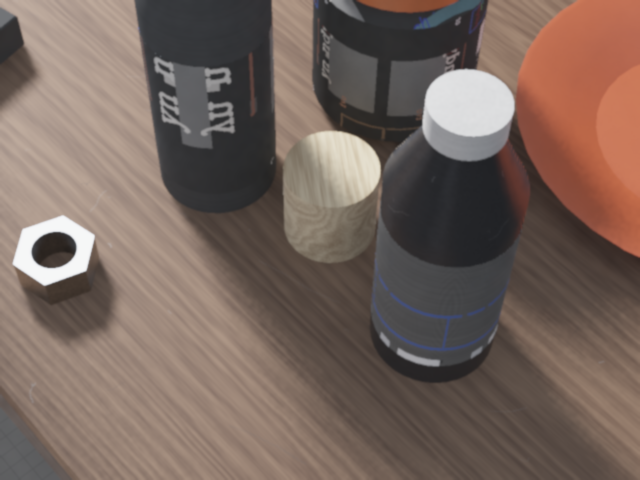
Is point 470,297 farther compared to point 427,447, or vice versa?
point 427,447

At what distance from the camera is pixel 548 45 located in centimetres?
60.8

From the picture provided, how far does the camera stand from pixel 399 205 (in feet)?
1.435

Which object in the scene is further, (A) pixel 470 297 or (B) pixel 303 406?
(B) pixel 303 406

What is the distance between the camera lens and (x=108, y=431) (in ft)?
1.649

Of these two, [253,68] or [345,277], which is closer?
[253,68]

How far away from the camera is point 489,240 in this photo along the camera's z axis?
434mm

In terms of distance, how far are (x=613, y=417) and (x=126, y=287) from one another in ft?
0.719

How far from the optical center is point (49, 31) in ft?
2.080

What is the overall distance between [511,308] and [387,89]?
11.5 centimetres

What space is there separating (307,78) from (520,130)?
114mm

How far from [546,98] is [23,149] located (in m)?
0.256

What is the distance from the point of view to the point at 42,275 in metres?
0.526

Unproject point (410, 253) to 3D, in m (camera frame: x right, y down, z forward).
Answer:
(0.033, 0.005, 0.448)

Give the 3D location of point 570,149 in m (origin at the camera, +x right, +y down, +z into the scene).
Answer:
(0.119, -0.043, 0.578)

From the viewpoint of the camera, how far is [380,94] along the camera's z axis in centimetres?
56.0

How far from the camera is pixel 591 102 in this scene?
0.602 metres
